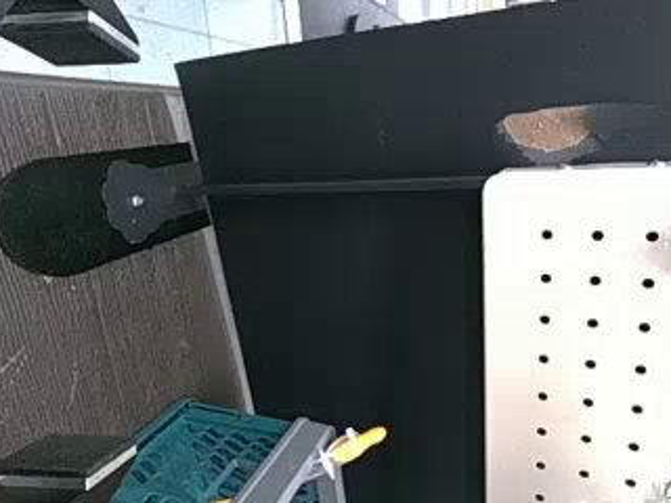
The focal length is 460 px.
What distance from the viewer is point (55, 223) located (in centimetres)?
31.6

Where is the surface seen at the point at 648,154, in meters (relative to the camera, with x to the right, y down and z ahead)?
(0.192, -0.060, 0.261)

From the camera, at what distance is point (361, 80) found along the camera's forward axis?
329 mm

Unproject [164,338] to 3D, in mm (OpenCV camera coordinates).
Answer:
(-148, 76, 409)

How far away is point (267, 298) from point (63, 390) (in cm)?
17.8

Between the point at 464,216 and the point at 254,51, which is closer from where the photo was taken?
the point at 464,216

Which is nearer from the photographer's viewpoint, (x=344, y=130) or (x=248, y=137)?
(x=344, y=130)

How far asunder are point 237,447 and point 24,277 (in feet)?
0.642

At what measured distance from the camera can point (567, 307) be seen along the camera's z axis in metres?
0.280

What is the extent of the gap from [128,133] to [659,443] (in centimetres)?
44.5

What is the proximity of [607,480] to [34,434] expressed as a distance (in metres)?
0.387

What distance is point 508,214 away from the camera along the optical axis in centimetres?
28.2

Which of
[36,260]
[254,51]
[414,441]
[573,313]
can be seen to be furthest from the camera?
[414,441]

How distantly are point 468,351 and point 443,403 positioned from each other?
2.32 inches

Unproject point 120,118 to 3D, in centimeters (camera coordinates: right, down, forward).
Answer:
(-16.8, -10.5, 36.9)

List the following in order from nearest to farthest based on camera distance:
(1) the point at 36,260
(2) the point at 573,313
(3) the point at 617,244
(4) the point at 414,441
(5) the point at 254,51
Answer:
(3) the point at 617,244 < (2) the point at 573,313 < (1) the point at 36,260 < (5) the point at 254,51 < (4) the point at 414,441

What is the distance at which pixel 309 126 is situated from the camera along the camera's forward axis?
1.181ft

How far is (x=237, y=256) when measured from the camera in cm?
44.7

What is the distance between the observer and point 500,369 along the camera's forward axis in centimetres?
31.2

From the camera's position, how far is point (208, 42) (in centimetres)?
151.6

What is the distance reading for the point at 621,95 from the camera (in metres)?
0.259

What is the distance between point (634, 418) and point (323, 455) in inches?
8.66
